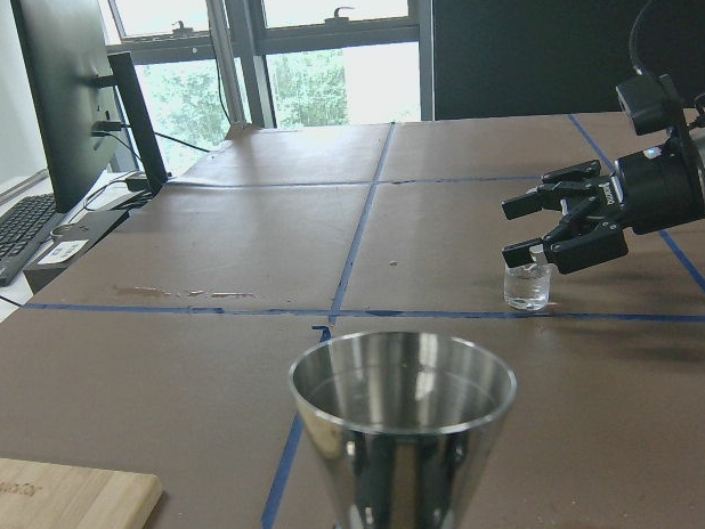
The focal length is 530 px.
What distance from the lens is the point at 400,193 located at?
88.3 cm

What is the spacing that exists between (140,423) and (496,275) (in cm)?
41.4

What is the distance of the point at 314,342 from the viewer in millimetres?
546

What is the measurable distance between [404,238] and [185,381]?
0.356 m

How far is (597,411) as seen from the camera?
431mm

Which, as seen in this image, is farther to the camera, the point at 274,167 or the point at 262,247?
the point at 274,167

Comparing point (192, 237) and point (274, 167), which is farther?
point (274, 167)

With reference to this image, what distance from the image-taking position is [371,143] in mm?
1155

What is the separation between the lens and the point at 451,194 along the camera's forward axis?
85.9 cm

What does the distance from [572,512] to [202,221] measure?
26.40 inches

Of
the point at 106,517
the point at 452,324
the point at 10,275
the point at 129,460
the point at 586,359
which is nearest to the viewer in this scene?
the point at 106,517

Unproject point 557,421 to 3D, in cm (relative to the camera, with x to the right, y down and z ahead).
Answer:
(16.5, 12.7, 42.6)

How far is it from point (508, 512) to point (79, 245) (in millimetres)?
799

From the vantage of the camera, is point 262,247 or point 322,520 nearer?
point 322,520

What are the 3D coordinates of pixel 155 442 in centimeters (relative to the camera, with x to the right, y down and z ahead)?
(-16.5, 15.0, 44.3)

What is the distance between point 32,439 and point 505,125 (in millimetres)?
1053

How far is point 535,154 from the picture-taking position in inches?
39.09

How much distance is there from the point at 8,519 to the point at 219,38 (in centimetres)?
108.6

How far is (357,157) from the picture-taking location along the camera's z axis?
3.502 feet

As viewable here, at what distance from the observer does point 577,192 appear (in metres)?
0.527

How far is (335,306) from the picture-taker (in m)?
0.604

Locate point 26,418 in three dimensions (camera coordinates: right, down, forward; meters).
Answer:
(-0.297, 0.141, 0.482)

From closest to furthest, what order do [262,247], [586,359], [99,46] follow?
[586,359] → [262,247] → [99,46]
